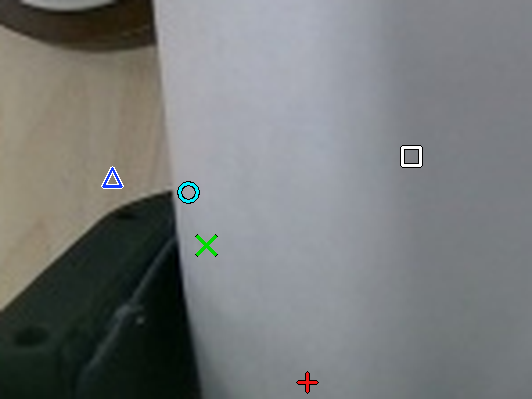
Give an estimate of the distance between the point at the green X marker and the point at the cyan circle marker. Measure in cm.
about 0.5 cm

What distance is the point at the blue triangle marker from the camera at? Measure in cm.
about 21.6 cm

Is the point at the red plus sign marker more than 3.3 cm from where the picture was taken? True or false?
true

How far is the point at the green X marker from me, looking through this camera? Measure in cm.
about 6.8 cm

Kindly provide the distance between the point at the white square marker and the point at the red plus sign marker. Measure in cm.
about 2.1 cm

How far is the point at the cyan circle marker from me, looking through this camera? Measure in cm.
about 7.0 cm

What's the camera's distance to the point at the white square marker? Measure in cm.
about 5.1 cm

